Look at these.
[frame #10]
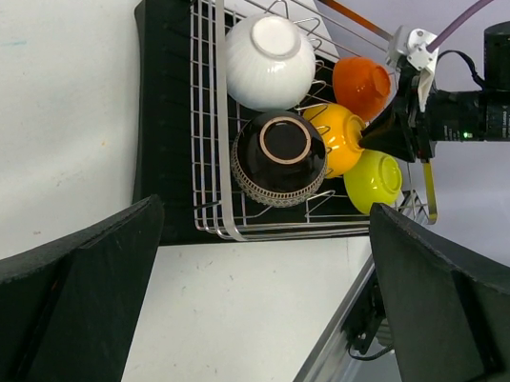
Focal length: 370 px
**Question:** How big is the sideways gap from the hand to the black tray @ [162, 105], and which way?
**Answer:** left 12.6 cm

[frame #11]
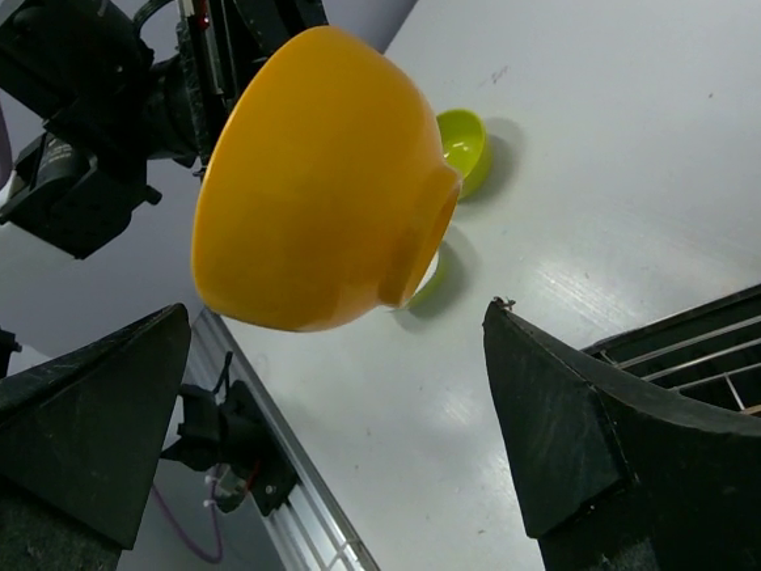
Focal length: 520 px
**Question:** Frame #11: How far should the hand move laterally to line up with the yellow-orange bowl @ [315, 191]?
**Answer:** left 0.4 cm

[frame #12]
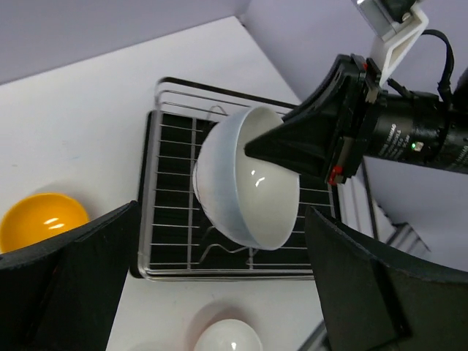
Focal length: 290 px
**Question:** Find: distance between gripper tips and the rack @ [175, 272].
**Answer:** approx. 32.8 cm

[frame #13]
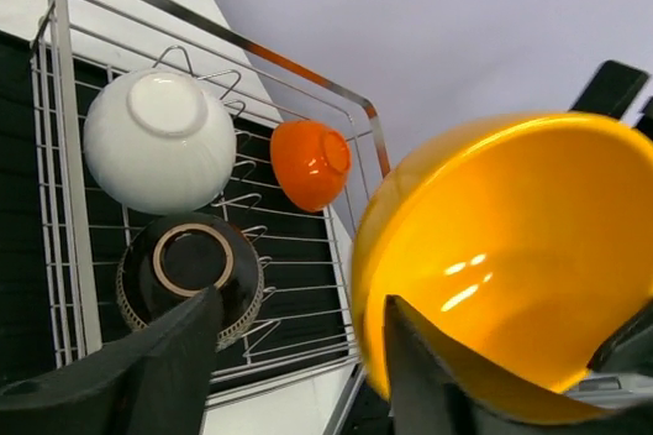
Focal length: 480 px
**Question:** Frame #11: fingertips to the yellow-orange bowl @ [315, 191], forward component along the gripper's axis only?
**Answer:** approx. 2.0 cm

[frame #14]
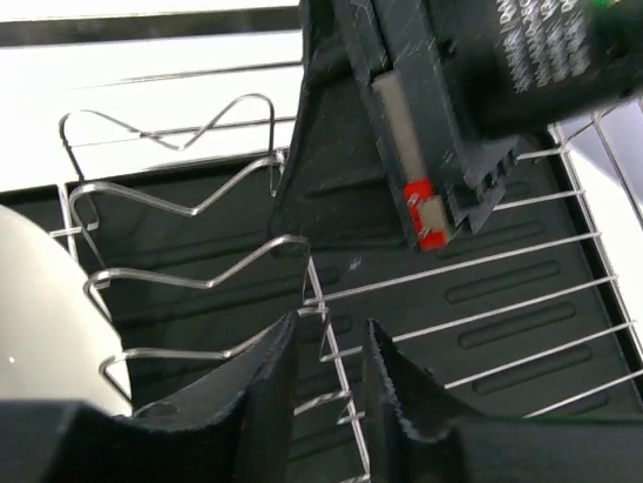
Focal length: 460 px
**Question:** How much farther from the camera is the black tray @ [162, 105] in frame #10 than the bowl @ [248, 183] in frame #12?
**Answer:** 12.0 cm

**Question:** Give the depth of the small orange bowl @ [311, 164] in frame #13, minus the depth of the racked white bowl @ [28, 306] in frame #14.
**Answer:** 34.6 cm

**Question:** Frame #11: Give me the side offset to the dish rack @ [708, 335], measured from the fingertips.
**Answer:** right 26.0 cm

